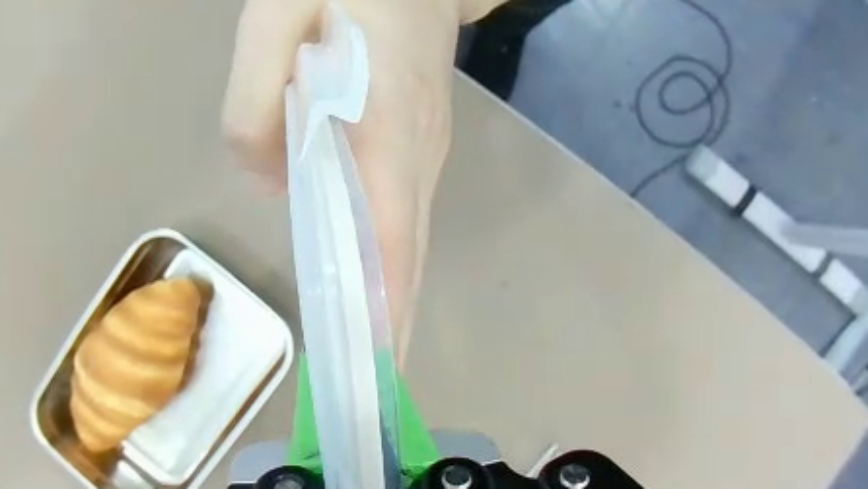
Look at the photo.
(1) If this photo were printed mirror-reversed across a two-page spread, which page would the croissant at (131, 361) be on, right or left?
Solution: right
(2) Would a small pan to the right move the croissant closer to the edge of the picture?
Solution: yes
